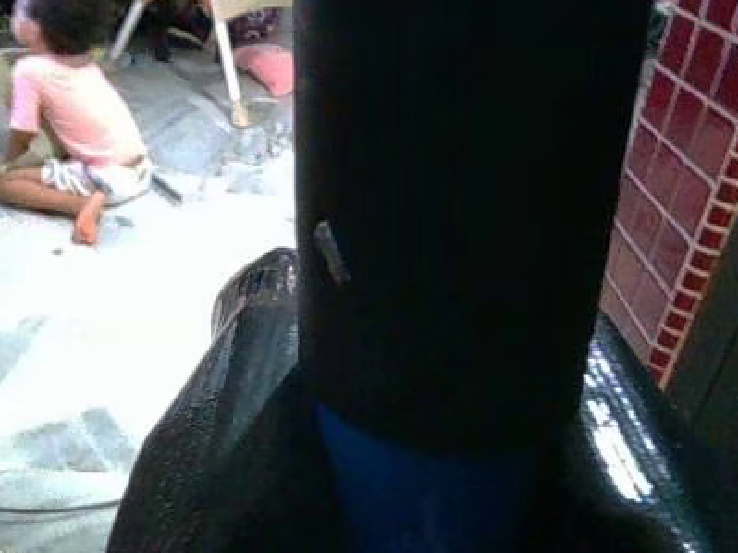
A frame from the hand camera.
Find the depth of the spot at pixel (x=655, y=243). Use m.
Approximately 0.637 m

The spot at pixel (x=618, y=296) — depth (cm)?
Approximately 70.4 cm

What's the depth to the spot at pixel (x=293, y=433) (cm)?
Approximately 6.1 cm

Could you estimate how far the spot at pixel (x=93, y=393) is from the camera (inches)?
Approximately 50.1 in

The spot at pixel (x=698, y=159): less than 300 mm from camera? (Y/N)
N

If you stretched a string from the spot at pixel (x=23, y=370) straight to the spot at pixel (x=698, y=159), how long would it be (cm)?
Approximately 114.0 cm

